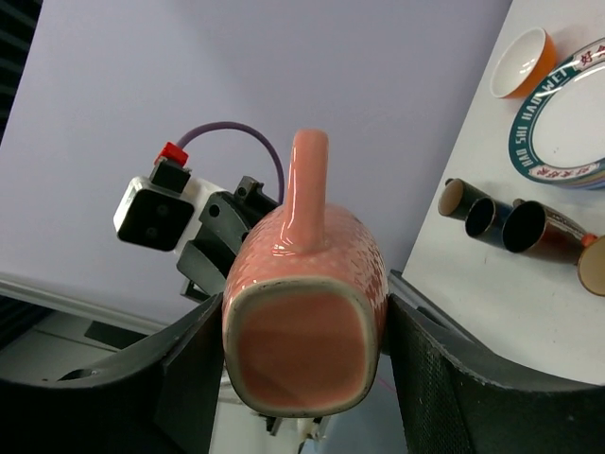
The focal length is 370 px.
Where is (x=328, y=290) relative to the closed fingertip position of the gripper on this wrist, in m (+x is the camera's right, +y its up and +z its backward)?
(0.006, 0.002, 0.049)

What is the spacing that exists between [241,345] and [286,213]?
0.04 metres

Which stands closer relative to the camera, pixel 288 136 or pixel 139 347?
pixel 139 347

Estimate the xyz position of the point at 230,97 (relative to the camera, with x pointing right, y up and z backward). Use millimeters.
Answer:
(-172, 290, -796)

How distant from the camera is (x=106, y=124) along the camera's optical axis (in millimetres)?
777

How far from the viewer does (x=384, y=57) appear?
0.82 m

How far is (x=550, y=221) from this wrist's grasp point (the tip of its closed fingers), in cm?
37.0

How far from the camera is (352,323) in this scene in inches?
4.12

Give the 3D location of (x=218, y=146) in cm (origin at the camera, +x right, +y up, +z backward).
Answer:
(-19.8, 18.8, -80.5)

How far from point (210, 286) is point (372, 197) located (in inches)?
27.32

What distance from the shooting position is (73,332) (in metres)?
2.76

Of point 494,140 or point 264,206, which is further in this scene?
point 494,140

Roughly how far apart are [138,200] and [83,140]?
2.199 feet

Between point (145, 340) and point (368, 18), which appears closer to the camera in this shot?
point (145, 340)

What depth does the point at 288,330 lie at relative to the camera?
10.5cm

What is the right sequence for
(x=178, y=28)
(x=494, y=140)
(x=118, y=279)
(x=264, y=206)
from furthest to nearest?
(x=118, y=279)
(x=178, y=28)
(x=494, y=140)
(x=264, y=206)

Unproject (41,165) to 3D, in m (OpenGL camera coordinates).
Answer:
(-0.569, 0.141, -0.776)

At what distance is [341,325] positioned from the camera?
105mm

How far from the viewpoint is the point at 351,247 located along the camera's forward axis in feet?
0.39

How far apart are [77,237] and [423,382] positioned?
0.90 metres

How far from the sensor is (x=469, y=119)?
0.81m

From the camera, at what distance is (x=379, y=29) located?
31.70 inches

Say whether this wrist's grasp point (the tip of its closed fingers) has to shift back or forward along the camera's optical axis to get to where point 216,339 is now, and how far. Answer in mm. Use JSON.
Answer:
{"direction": "back", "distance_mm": 31}

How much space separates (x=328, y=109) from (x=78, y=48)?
0.52 meters

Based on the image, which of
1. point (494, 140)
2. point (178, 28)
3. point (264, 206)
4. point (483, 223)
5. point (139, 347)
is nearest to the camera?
point (139, 347)

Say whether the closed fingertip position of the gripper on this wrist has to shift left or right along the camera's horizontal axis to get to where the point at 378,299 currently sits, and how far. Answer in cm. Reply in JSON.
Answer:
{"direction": "right", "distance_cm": 2.3}

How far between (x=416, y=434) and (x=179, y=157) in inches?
8.99
